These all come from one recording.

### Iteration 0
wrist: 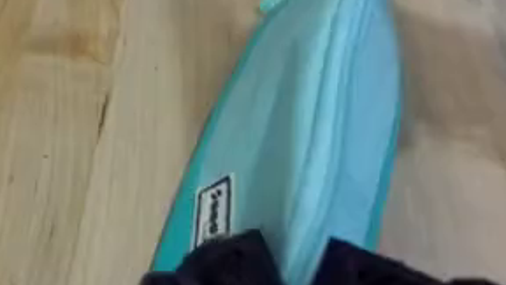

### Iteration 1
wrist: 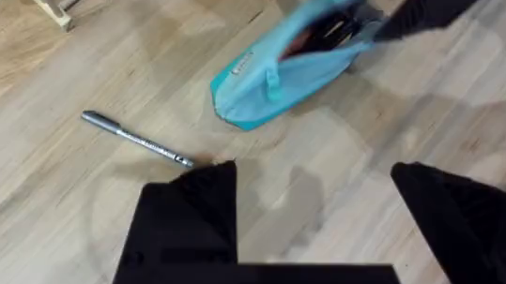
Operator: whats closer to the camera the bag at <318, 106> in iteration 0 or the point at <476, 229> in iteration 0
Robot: the bag at <318, 106> in iteration 0
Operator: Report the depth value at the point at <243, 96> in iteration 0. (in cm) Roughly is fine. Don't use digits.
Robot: twenty-three centimetres
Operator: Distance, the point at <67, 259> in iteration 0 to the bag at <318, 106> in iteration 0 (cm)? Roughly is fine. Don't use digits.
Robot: twelve centimetres
